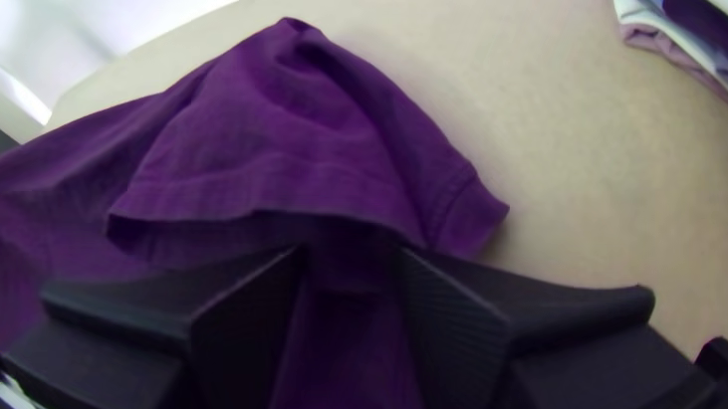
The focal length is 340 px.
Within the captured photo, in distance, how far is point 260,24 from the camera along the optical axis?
0.24 meters

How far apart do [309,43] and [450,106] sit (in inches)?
2.81

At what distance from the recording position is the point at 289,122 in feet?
0.41

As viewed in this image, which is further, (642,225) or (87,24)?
(87,24)

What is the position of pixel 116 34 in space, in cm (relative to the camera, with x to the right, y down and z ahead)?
(-45.8, -29.9, 44.7)

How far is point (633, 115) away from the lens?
0.371 ft

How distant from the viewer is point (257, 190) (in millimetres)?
117

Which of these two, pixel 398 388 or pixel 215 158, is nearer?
pixel 398 388

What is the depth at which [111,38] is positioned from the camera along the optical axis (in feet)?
1.50

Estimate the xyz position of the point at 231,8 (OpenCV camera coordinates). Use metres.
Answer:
(-0.131, -0.191, 0.279)

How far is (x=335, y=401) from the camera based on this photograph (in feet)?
0.36

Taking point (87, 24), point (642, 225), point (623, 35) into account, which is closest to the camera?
point (642, 225)

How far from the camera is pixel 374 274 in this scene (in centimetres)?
12.0

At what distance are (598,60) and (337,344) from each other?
0.17 meters

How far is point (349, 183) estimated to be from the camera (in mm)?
113

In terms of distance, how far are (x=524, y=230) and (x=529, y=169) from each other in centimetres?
2.5

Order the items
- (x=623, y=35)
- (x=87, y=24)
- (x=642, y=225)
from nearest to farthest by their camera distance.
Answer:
(x=642, y=225)
(x=623, y=35)
(x=87, y=24)

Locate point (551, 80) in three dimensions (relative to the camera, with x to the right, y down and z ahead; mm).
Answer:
(88, -55, 135)

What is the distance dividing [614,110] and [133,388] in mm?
176

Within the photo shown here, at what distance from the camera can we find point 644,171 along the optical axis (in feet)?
0.34

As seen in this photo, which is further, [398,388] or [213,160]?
[213,160]

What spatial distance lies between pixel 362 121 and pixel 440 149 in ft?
0.10

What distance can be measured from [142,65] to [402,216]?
1.230ft
